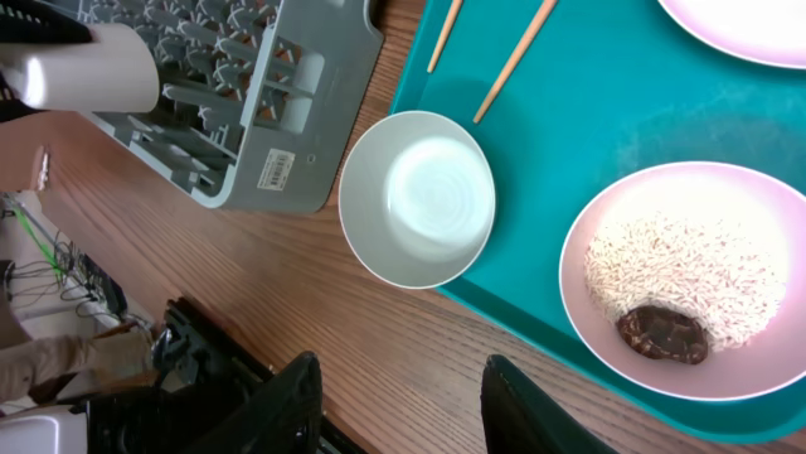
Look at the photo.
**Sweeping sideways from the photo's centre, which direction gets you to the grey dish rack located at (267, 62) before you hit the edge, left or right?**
left

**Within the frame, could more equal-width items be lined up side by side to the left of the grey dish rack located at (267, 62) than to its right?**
no

